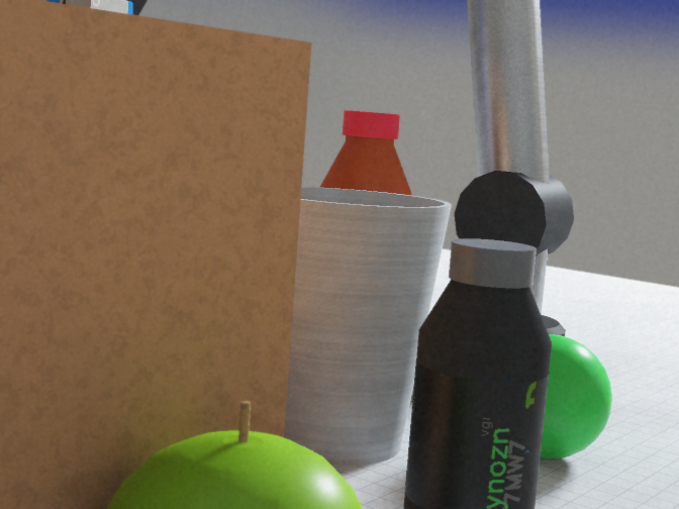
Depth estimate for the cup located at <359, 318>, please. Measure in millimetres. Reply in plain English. It's about 427 millimetres away.
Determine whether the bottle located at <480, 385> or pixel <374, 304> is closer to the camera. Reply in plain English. The bottle located at <480, 385> is the nearer one.
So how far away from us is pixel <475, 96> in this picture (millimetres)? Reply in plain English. About 609 millimetres.
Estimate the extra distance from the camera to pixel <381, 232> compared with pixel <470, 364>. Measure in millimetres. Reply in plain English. Pixel <381, 232> is 73 millimetres farther back.
